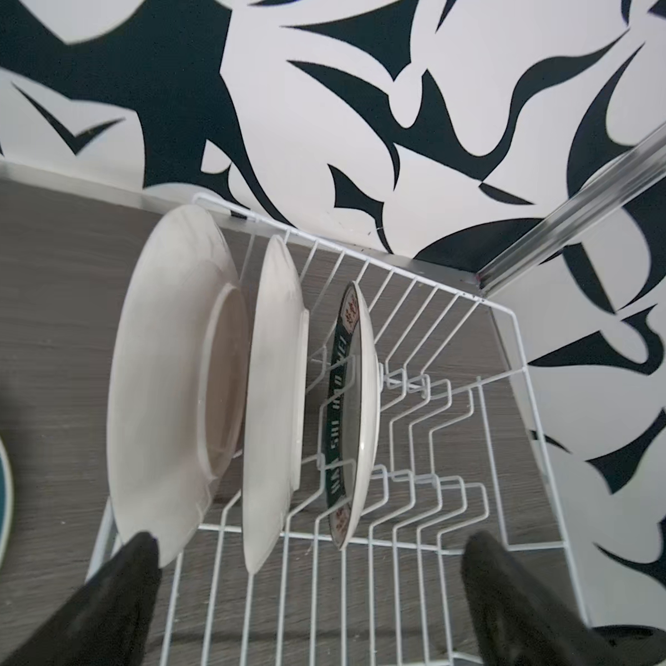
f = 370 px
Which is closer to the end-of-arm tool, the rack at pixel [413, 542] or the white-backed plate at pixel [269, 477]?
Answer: the white-backed plate
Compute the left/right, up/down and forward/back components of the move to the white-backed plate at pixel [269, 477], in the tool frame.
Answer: left by 3.0 cm, down by 5.1 cm, forward by 7.2 cm
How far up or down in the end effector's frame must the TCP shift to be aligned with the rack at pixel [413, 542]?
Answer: down by 23.5 cm
